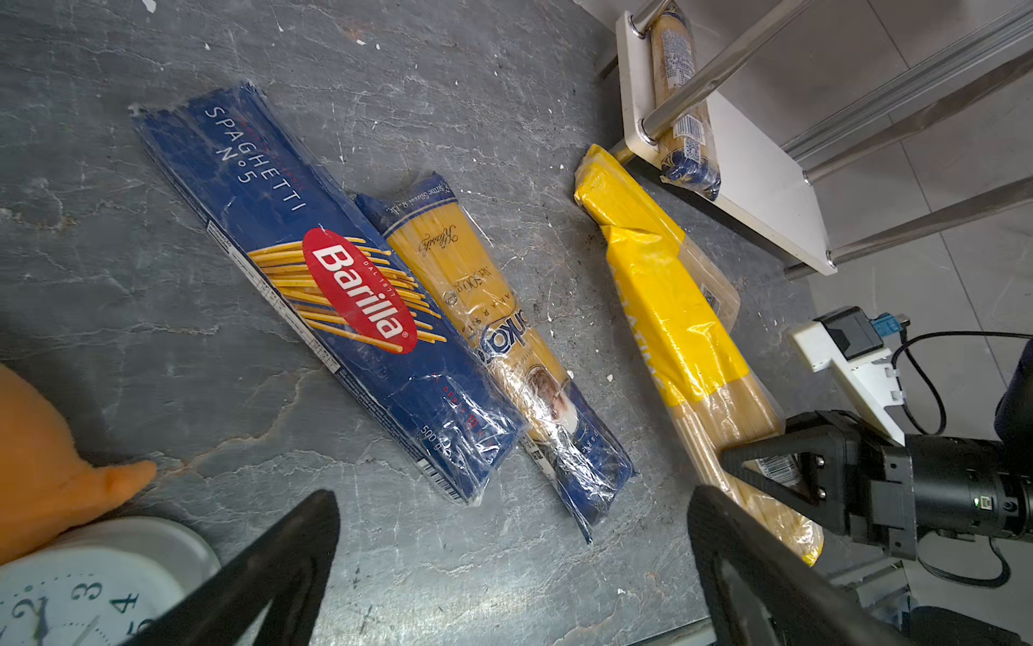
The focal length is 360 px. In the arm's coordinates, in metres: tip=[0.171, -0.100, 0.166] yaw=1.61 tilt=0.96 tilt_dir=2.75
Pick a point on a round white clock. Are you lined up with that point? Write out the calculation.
Round white clock: at (87, 590)
Spot straight below the gripper: (377, 484)
Error right in the picture ≈ -0.105 m
Error up in the picture ≈ -0.027 m
Picture right, in the arm's axes = (cos(yaw), sin(yaw)) = (cos(1.61), sin(1.61)) = (-0.039, 0.999)
Picture up, in the arm's axes = (-sin(yaw), cos(yaw)) = (-0.999, -0.039)
Move = error right · picture right + error up · picture up = -0.105 · (-0.039, 0.999) + (-0.027) · (-0.999, -0.039) = (0.031, -0.104) m
Target = tip + move = (0.171, -0.100) + (0.031, -0.104) = (0.202, -0.204) m
Length of the move = √(0.031² + (-0.104)²) = 0.109 m
Lined up (within 0.02 m)? 0.109 ≥ 0.02, so no
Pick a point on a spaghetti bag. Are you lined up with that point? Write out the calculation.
Spaghetti bag: at (317, 261)
Spot straight below the gripper: (377, 484)
Error right in the picture ≈ -0.055 m
Error up in the picture ≈ 0.108 m
Picture right, in the arm's axes = (cos(yaw), sin(yaw)) = (cos(1.61), sin(1.61)) = (-0.039, 0.999)
Picture up, in the arm's axes = (-sin(yaw), cos(yaw)) = (-0.999, -0.039)
Move = error right · picture right + error up · picture up = -0.055 · (-0.039, 0.999) + 0.108 · (-0.999, -0.039) = (-0.106, -0.059) m
Target = tip + move = (0.171, -0.100) + (-0.106, -0.059) = (0.065, -0.159) m
Length of the move = √((-0.106)² + (-0.059)²) = 0.121 m
Lined up (within 0.02 m)? 0.121 ≥ 0.02, so no
